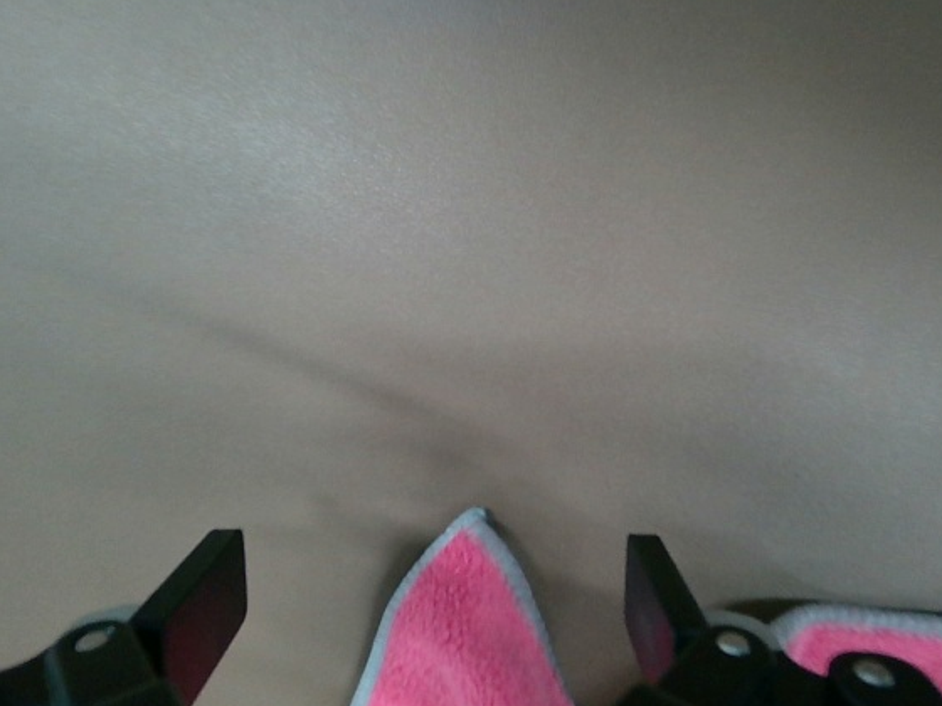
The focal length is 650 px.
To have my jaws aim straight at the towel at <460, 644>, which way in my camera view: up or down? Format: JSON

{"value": "down"}

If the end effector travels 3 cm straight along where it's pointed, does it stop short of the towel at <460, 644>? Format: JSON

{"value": false}

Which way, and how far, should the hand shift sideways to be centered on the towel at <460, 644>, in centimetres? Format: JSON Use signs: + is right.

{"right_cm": 0.4}

